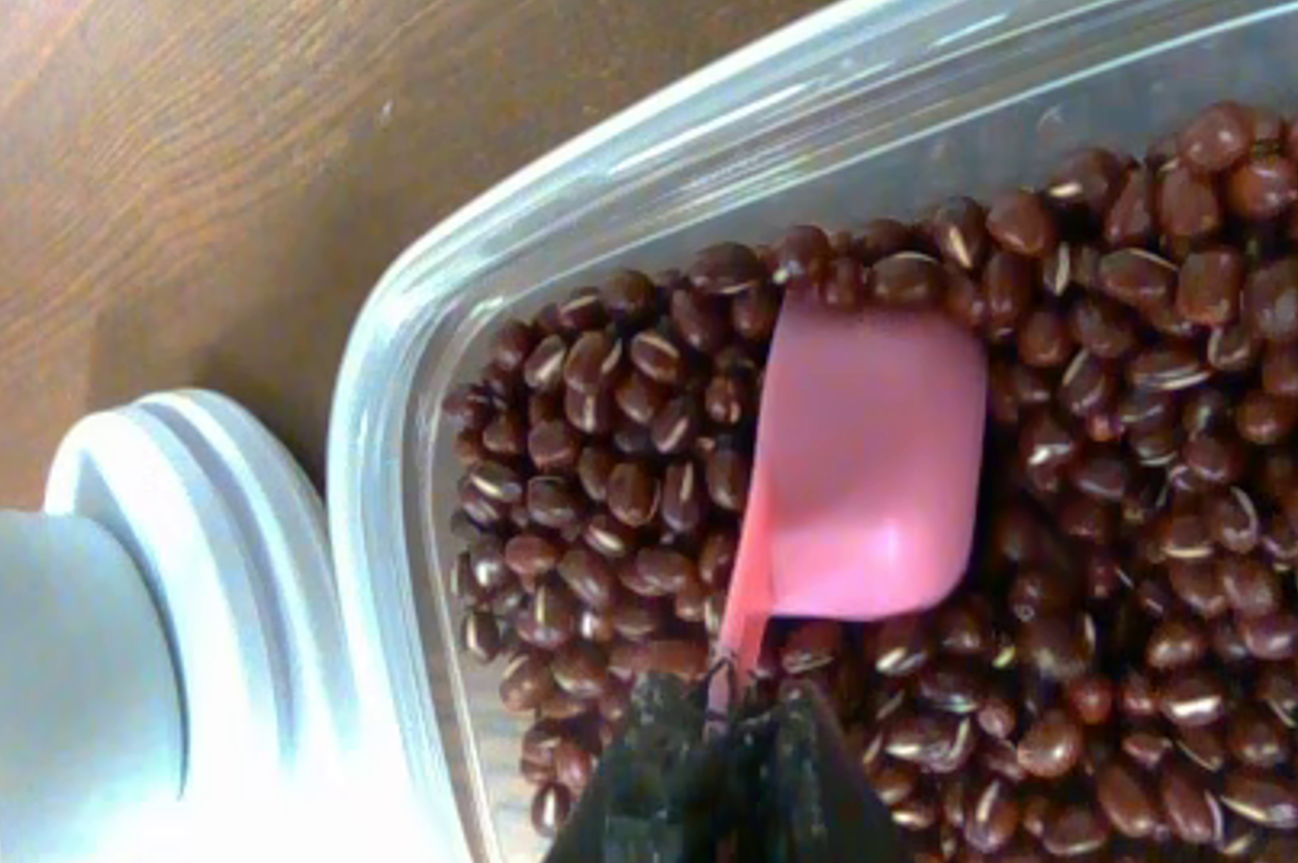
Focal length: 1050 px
Q1. Give me the longest visible dimension of the pink spoon at x=858, y=539. [metres]
A1. My estimate is 0.034 metres.

Q2. How wide must the gripper open to fit around the pink spoon at x=858, y=539, in metres?
A2. Close to 0.024 metres.

Q3. What is the distance between the camera and the pink spoon at x=858, y=539, in metres?
A3. Around 0.110 metres.

